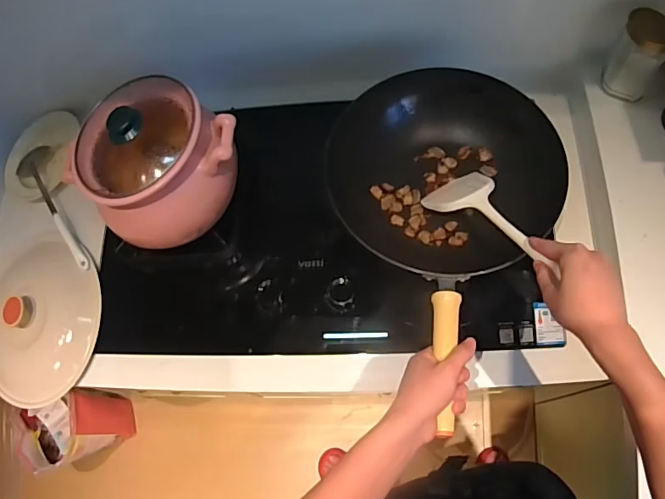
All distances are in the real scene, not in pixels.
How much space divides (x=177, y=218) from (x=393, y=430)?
0.430m

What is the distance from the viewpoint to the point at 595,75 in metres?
0.757

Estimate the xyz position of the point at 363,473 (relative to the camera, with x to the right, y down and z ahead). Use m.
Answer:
(0.026, 0.214, 0.471)

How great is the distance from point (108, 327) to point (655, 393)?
0.793 meters

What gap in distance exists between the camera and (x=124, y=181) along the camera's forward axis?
25.75 inches

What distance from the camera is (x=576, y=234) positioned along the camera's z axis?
778mm

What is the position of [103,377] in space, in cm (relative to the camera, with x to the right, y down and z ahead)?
(-39.2, 20.5, 80.8)

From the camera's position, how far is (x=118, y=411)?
146.0 cm

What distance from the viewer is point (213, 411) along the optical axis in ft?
5.061

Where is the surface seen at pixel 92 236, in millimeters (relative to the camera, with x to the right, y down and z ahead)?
(-430, -31, 871)

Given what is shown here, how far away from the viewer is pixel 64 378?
827mm

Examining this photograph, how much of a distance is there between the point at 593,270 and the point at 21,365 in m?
0.905

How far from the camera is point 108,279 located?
2.752 ft

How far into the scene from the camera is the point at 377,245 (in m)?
0.723

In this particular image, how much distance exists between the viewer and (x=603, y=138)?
73.9 centimetres

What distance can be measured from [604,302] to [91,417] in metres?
1.404
